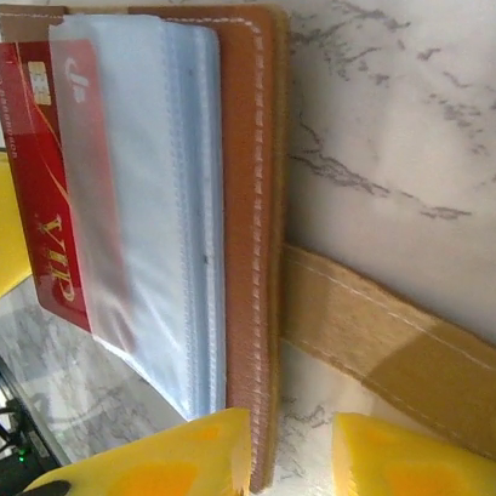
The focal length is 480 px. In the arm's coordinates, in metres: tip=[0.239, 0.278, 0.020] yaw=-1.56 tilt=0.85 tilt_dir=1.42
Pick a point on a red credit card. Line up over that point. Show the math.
Red credit card: at (21, 73)
Going straight down, the gripper lands at: (327, 414)
Error right in the picture: about -0.092 m
Error up in the picture: about 0.070 m
Picture right, in the arm's axes = (cos(yaw), sin(yaw)) = (cos(-1.56), sin(-1.56)) = (0.011, -1.000)
Picture up, in the arm's axes = (-sin(yaw), cos(yaw)) = (1.000, 0.011)
Move = error right * picture right + error up * picture up = -0.092 * (0.011, -1.000) + 0.070 * (1.000, 0.011) = (0.069, 0.093) m
Goal = tip + move = (0.239, 0.278) + (0.069, 0.093) = (0.308, 0.371) m
Distance to move = sqrt(0.069^2 + 0.093^2) = 0.116 m
Lined up already (within 0.02 m)? 0.116 >= 0.02, so no
